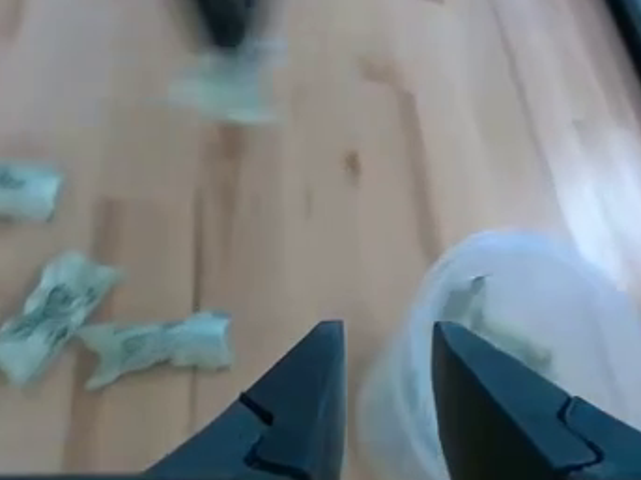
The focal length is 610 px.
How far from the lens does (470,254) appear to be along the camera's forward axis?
0.219m

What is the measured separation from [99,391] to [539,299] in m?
0.174

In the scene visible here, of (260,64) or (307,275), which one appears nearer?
(307,275)

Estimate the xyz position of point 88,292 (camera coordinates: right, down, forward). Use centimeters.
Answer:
(-9.0, 2.1, 24.1)

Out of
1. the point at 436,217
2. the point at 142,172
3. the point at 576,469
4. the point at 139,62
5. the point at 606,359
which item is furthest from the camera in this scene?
the point at 436,217

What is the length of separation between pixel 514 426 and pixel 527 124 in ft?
1.241

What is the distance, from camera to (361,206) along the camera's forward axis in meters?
0.322

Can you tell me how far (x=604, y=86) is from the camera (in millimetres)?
474

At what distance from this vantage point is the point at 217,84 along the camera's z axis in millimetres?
326

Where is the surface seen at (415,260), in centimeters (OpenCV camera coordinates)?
(5.0, 1.1, 31.7)

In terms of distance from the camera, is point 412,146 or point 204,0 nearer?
point 204,0

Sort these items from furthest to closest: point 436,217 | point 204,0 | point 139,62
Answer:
1. point 436,217
2. point 139,62
3. point 204,0

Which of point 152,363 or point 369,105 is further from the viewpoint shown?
point 369,105

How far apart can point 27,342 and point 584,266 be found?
0.686 feet

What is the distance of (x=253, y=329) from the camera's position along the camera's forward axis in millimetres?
264

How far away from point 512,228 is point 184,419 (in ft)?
0.716

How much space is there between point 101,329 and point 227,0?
0.424ft

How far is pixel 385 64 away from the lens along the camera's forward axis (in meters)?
0.387

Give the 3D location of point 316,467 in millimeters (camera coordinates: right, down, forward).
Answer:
(0, 26, 68)

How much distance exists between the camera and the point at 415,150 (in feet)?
1.173

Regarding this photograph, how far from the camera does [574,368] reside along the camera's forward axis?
24.2cm

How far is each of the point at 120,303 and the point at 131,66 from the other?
0.428ft

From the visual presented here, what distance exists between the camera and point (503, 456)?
7.2 cm
